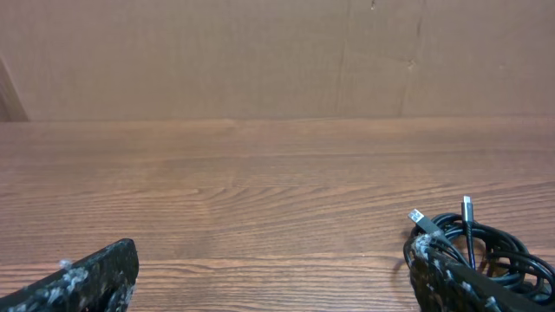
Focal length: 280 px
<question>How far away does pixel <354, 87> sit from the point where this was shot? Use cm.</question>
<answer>Somewhere near 59.5cm.</answer>
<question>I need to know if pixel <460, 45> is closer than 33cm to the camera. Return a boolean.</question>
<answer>false</answer>
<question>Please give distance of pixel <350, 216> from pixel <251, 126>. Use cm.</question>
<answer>Roughly 30.2cm in a straight line.</answer>
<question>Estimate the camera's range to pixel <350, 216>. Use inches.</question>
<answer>The camera is 13.8in from pixel <350, 216>.</answer>
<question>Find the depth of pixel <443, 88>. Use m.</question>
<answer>Around 0.604m.</answer>
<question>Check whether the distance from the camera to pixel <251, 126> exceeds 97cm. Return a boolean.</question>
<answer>false</answer>
